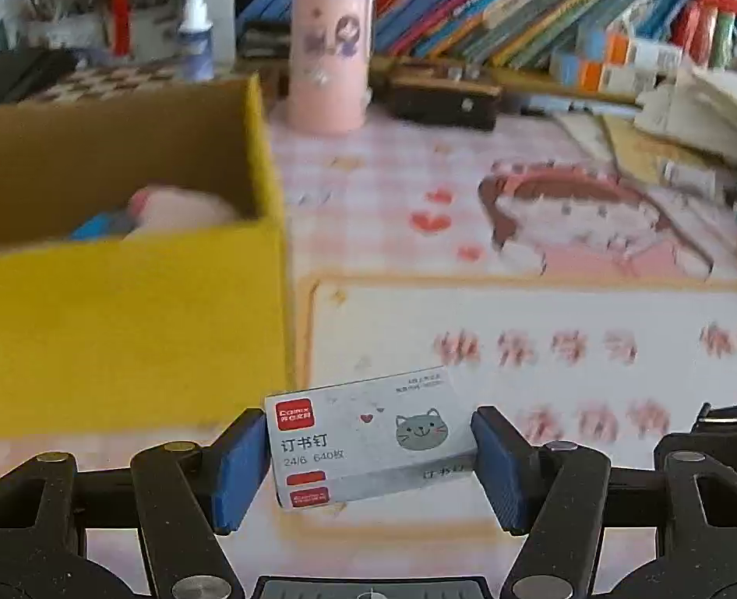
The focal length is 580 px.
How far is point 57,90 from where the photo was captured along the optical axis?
0.58 meters

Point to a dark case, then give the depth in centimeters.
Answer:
[439, 101], 62.2 centimeters

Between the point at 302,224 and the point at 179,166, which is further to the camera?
the point at 302,224

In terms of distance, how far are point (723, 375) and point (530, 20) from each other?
564 millimetres

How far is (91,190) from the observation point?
1.328 ft

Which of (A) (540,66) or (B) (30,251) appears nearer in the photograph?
(B) (30,251)

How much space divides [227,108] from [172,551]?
373 mm

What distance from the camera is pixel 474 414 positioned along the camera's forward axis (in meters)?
0.14

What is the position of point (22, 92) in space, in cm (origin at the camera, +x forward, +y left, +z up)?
(58.5, 42.3, 24.8)

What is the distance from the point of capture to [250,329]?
0.26 metres

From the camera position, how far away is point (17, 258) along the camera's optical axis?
0.20 metres

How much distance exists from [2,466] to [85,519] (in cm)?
22.6

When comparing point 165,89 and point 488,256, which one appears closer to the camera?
point 165,89

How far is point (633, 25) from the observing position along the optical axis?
0.70m

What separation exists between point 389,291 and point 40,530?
0.33 meters

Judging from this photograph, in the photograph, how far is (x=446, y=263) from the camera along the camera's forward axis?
0.42m

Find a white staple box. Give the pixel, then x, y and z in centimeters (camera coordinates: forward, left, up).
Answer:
[372,440], at (14.1, -0.1, -3.5)

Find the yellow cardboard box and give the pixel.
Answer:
[61, 311]

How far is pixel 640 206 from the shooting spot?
20.59 inches

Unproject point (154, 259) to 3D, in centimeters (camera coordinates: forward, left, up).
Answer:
(22.2, 8.6, 1.5)

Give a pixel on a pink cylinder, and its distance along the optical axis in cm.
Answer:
(331, 66), 55.5 cm
